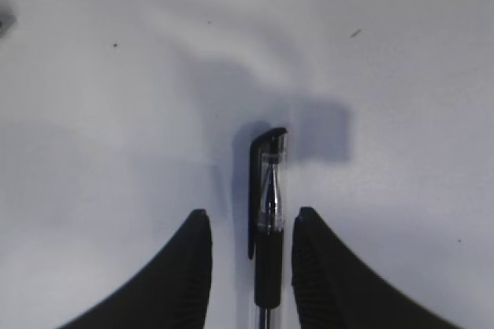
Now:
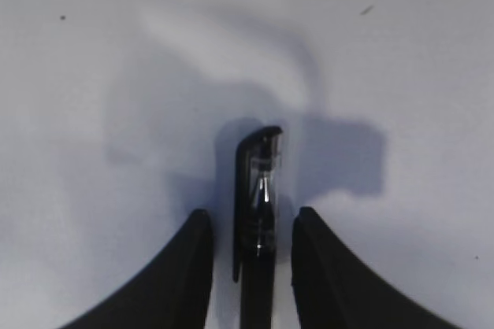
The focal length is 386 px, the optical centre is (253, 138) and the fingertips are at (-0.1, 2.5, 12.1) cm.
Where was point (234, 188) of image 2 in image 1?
[248, 179]
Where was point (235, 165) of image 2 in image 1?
[249, 160]
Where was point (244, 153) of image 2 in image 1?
[256, 149]
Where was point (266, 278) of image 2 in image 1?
[276, 254]
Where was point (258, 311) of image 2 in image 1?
[270, 282]
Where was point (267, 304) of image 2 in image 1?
[277, 277]
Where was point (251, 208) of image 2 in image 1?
[262, 195]
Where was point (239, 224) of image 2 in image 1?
[253, 208]
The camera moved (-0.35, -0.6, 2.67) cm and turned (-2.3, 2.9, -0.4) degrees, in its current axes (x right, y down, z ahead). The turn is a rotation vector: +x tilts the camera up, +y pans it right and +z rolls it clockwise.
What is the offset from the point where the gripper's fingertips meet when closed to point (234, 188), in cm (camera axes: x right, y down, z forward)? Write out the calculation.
Match in image 1: (248, 179)
Lens distortion: small
Without the rotation = (248, 179) rotated by (2.3, -2.9, 0.4) degrees = (228, 163)
Parallax in y = 163 - 188 = -25 px
Pixels from centre = 163 - 138 = 25 px
Depth = (focal length * move down - pixels from centre * move ahead) / parallax = (386 * (-0.6) - 25 * 2.67) / (-25) = (-231.6 - 66.75) / (-25) = -298.35 / (-25) = 11.9 cm
Right of the camera = (x - centre x) * depth / focal length = (234 - 253) * 11.9 / 386 = -0.6 cm
Down from the camera = (y - centre y) * depth / focal length = (188 - 138) * 11.9 / 386 = 1.5 cm
From the fingertips = (right, down, depth) - fingertips = (-0.6, 1.5, 11.9) - (-0.1, 2.5, 12.1) = (-0.5, -1.0, -0.2) cm
Is that point where the fingertips would close? yes
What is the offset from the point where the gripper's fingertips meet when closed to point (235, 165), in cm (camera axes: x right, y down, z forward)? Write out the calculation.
Match in image 1: (249, 160)
Lens distortion: small
Without the rotation = (249, 160) rotated by (2.3, -2.9, 0.4) degrees = (229, 144)
Parallax in y = 144 - 165 = -21 px
Pixels from centre = 144 - 138 = 6 px
Depth = (focal length * move down - pixels from centre * move ahead) / parallax = (386 * (-0.6) - 6 * 2.67) / (-21) = (-231.6 - 16.02) / (-21) = -247.62 / (-21) = 11.8 cm
Right of the camera = (x - centre x) * depth / focal length = (235 - 253) * 11.8 / 386 = -0.6 cm
Down from the camera = (y - centre y) * depth / focal length = (165 - 138) * 11.8 / 386 = 0.8 cm
From the fingertips = (right, down, depth) - fingertips = (-0.6, 0.8, 11.8) - (-0.1, 2.5, 12.1) = (-0.5, -1.7, -0.3) cm
Is that point where the fingertips would close? maybe
